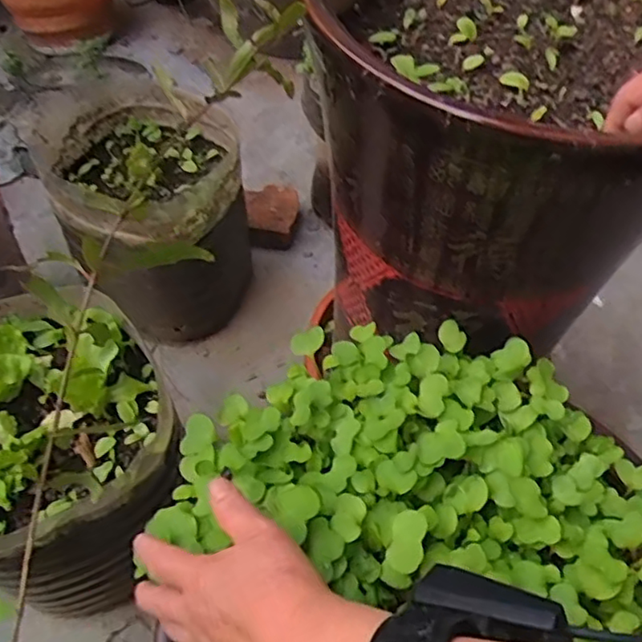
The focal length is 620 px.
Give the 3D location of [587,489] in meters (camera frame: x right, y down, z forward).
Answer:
(0.180, 0.113, 0.420)

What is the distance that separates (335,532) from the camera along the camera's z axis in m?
0.378

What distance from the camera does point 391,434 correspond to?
1.361ft

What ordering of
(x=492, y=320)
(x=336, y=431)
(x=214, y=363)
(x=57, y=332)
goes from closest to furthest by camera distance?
(x=336, y=431)
(x=492, y=320)
(x=57, y=332)
(x=214, y=363)

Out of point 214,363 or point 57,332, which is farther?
point 214,363

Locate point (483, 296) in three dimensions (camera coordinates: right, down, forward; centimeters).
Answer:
(14.2, -2.1, 54.3)

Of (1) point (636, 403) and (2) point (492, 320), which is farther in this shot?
(1) point (636, 403)

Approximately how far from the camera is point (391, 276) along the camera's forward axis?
0.578 metres

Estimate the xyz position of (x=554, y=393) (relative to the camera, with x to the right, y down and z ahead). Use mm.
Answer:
(174, 54, 462)

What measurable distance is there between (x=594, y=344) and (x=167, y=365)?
0.699 metres

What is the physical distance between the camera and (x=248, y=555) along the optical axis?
0.326 meters

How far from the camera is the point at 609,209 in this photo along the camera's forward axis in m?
0.436

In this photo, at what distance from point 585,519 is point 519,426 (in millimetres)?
75

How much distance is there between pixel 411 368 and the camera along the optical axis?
45.4 cm

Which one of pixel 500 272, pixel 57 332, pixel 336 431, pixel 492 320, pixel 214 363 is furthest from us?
pixel 214 363

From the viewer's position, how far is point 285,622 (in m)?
0.284

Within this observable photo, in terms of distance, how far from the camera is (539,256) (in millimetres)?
481

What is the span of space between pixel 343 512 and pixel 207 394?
62.0 cm

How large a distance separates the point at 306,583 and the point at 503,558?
15.6 centimetres

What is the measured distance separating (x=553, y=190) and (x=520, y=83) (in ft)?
0.505

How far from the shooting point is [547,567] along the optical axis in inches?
15.15

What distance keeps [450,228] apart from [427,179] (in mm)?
50

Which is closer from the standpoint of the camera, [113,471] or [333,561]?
[333,561]
